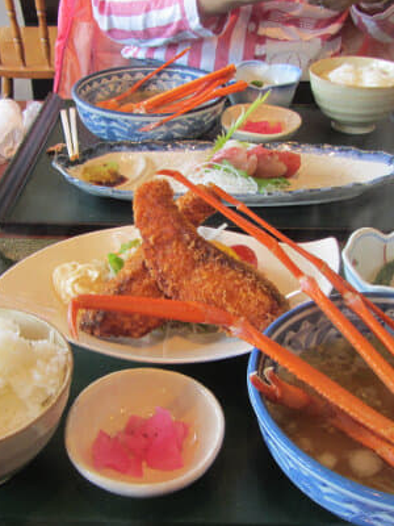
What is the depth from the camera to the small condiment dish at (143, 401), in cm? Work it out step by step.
Edge pixels: (64, 433), (225, 433)
Physical span parallel to the image plane ≈ 10.3 cm
Span in pixels = 225 - 64 = 161 px
Focal length ≈ 640 px
Depth = focal length * physical span / span in pixels = 640 * 10.3 / 161 = 40.9 cm
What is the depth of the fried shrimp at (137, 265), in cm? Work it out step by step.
Edge pixels: (169, 183), (97, 337)
Physical span parallel to the image plane ≈ 13.2 cm
Span in pixels = sqrt((169 - 97)^2 + (337 - 183)^2) = 170 px
Depth = focal length * physical span / span in pixels = 640 * 13.2 / 170 = 49.7 cm
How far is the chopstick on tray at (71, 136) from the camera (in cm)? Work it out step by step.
Edge pixels: (67, 108), (75, 159)
Physical span parallel to the image plane ≈ 6.0 cm
Span in pixels = sqrt((75 - 67)^2 + (159 - 108)^2) = 52 px
Depth = focal length * physical span / span in pixels = 640 * 6.0 / 52 = 73.8 cm
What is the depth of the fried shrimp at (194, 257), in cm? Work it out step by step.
Edge pixels: (142, 183), (263, 329)
Physical span parallel to the image plane ≈ 14.5 cm
Span in pixels = sqrt((263 - 142)^2 + (329 - 183)^2) = 190 px
Depth = focal length * physical span / span in pixels = 640 * 14.5 / 190 = 48.8 cm
